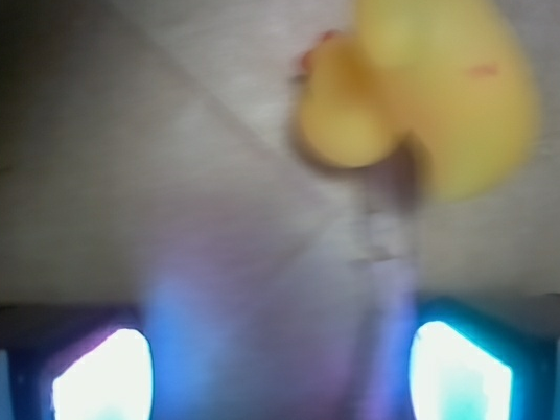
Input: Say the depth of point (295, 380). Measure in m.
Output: 0.076
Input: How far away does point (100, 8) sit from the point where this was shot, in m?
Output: 0.068
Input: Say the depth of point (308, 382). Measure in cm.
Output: 7.6
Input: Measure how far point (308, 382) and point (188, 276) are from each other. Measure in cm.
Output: 3.6
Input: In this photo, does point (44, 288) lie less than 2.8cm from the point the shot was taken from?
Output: No.
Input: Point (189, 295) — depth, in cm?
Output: 7.2
